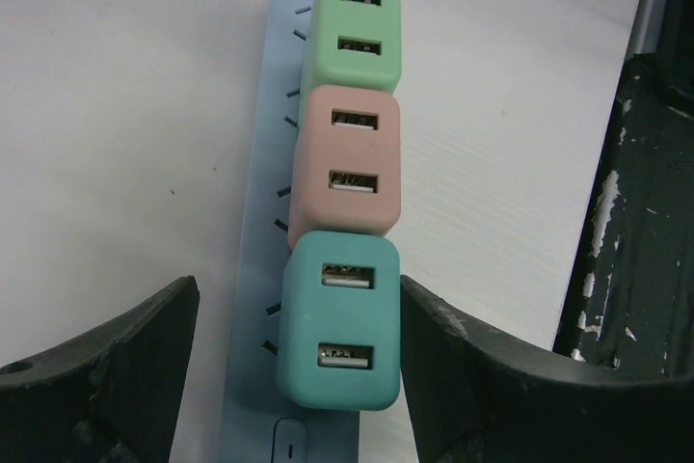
The way the teal plug @ (339, 322) must go, vertically in the frame, to land at the light-blue power strip @ (274, 431) is down.
The sideways direction that takes the gripper away from the teal plug @ (339, 322) is left.
